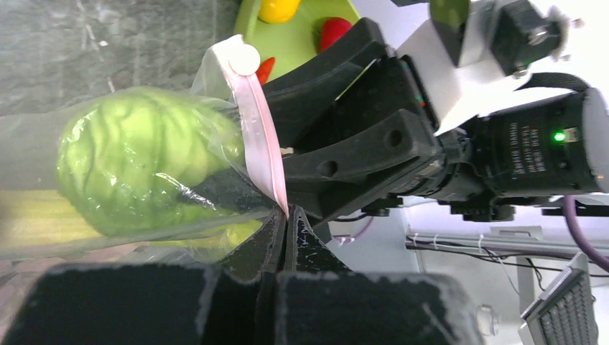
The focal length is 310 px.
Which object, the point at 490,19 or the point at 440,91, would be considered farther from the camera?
the point at 440,91

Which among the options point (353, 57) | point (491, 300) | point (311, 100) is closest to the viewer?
point (353, 57)

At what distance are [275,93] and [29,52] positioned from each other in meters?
0.290

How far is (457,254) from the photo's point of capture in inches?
32.08

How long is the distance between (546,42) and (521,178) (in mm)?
80

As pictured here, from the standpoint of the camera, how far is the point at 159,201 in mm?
132

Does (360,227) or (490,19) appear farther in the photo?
(360,227)

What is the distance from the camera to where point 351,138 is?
143 millimetres

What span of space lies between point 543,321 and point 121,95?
76.7 centimetres

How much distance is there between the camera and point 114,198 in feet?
0.423

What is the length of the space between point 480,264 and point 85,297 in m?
0.916

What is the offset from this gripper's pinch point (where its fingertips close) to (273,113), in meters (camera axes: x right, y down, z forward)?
(-0.012, -0.053, 0.032)

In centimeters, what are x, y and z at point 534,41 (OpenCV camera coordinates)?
(8.6, -5.0, 11.4)

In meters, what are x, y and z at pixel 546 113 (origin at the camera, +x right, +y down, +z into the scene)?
(0.128, -0.032, 0.161)

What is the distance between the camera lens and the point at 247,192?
14.5 centimetres

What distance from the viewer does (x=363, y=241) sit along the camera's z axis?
691 millimetres

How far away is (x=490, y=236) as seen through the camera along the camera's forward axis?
746 millimetres

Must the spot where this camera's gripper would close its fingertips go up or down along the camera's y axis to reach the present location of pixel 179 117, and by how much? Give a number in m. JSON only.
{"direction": "up", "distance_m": 0.043}

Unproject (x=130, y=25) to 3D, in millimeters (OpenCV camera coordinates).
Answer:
(-207, -178, 367)

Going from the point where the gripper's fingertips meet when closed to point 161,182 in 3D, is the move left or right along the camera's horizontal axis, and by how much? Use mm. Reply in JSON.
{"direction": "left", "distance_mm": 54}

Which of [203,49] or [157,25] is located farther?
[203,49]

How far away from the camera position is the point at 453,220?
2.643 ft

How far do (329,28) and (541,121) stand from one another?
48.9 cm

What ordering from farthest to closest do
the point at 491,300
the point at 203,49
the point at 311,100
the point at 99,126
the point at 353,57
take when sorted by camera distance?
the point at 491,300 → the point at 203,49 → the point at 311,100 → the point at 353,57 → the point at 99,126

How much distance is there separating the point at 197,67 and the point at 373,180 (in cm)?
36.7

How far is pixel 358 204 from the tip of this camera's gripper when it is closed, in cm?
3.8

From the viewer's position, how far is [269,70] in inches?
19.20
